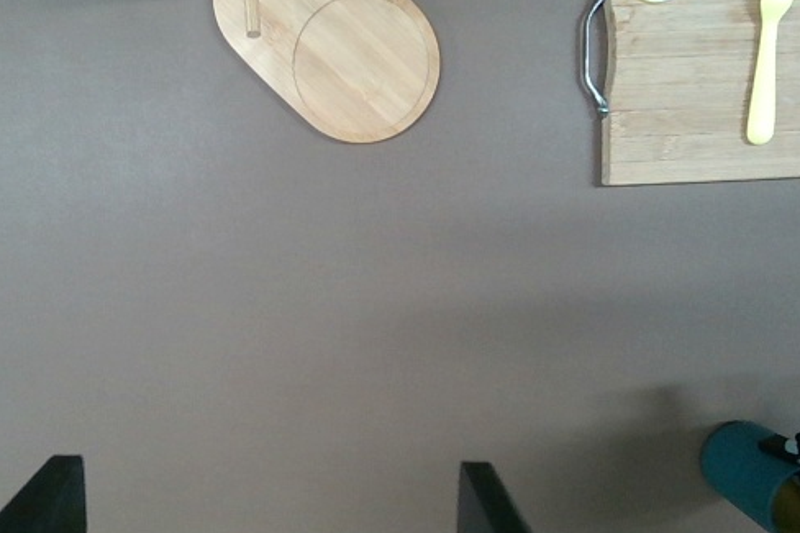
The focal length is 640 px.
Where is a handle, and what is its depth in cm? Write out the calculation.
Position in the image: (761, 102)
Edge pixels: (760, 143), (762, 24)
Size in the image = sqrt((762 - 760)^2 + (143 - 24)^2) = 119 px
True size: about 10.2 cm
Depth = focal length * true size / size in the image = 640 * 10.2 / 119 = 54.9 cm
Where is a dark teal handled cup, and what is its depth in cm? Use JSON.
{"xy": [754, 479], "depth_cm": 53.2}
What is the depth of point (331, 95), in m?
0.559
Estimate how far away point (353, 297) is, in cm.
59.1
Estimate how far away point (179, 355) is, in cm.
59.7
